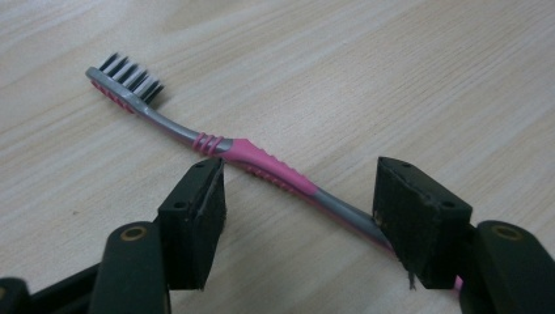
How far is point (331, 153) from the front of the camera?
12.3cm

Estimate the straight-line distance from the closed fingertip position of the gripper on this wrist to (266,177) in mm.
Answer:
14

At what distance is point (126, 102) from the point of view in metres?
0.115

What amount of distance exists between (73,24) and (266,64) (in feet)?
0.303

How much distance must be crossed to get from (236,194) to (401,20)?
120 millimetres

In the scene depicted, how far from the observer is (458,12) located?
0.485 feet

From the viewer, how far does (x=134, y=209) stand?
0.111 metres

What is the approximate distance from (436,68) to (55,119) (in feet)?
0.573

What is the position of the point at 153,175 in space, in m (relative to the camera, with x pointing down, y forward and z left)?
(0.008, 0.116, 0.051)

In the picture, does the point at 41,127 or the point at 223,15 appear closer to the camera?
the point at 41,127

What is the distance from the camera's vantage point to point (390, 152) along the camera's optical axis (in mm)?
124

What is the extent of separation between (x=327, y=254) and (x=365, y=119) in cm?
6.1

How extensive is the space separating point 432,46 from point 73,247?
18.2 cm

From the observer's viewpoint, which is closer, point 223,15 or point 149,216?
point 149,216

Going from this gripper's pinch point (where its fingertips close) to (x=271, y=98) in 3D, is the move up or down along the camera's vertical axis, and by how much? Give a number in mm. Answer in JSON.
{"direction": "up", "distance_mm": 34}

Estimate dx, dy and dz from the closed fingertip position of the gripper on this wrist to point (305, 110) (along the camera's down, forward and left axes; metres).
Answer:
(-0.028, 0.014, -0.003)

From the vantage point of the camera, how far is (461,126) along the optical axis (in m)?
0.130

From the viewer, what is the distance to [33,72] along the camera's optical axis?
0.125m

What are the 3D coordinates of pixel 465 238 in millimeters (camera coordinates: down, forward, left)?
(19, 64, -43)

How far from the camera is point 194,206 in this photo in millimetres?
67

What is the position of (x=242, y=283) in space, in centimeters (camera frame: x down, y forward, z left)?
(4.7, 10.7, 1.3)

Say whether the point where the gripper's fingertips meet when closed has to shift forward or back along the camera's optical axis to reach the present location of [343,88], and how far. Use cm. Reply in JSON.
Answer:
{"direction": "forward", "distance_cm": 1.8}

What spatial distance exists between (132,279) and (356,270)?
0.086 metres

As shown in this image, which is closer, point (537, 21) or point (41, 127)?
point (41, 127)

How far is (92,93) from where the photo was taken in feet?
0.405
